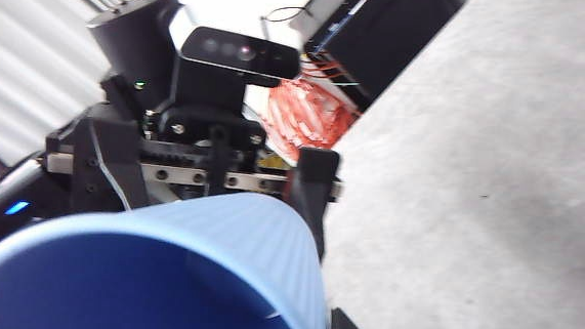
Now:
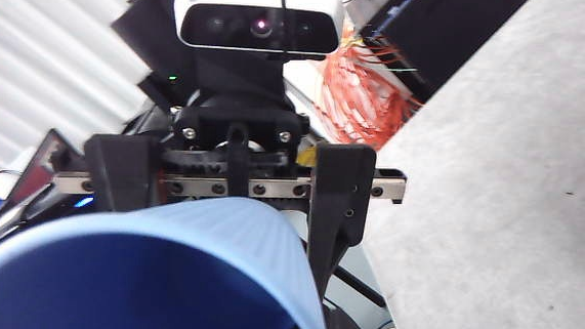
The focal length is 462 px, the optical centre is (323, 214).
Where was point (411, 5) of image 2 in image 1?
[351, 22]
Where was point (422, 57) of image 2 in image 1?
[363, 72]
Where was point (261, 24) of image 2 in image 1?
moved
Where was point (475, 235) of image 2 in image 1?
[405, 238]
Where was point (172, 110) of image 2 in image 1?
moved
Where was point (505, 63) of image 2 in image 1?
[431, 77]
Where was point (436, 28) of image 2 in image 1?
[376, 44]
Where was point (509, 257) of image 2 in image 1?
[434, 257]
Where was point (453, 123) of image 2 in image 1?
[386, 134]
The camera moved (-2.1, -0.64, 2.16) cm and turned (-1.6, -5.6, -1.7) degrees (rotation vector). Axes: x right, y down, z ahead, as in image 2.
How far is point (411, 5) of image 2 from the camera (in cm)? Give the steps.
In image 1: (351, 22)
Lens distortion: small
Corrected for the turn = (351, 22) rotated by (1.6, 5.6, 1.7) degrees = (403, 6)
Parallax in x = 403 - 411 = -8 px, too small to triangulate
Estimated depth ≈ 148.6 cm
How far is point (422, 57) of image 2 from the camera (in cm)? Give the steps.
In image 1: (363, 72)
Lens distortion: small
Corrected for the turn = (363, 72) rotated by (1.6, 5.6, 1.7) degrees = (414, 58)
Parallax in x = 414 - 422 = -8 px, too small to triangulate
Estimated depth ≈ 164.5 cm
